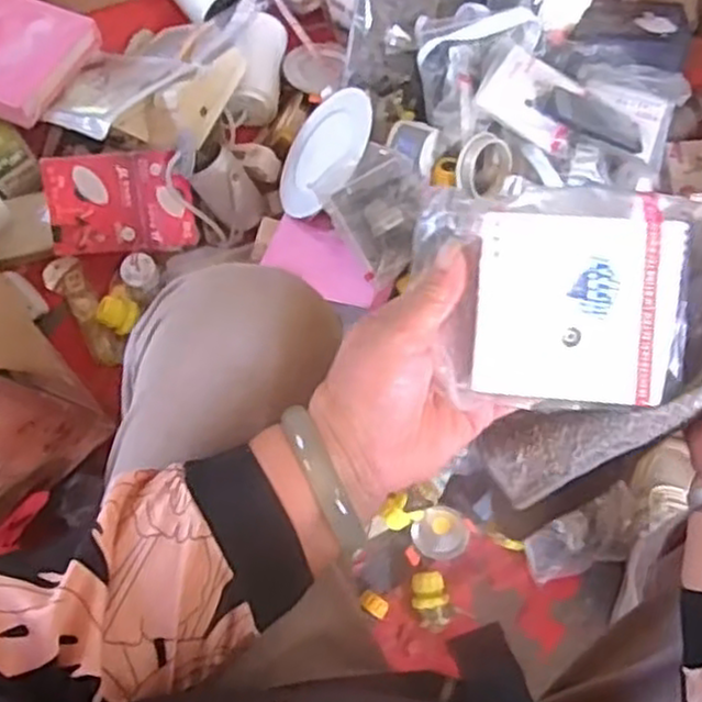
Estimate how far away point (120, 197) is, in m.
0.84
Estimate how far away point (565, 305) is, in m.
0.37
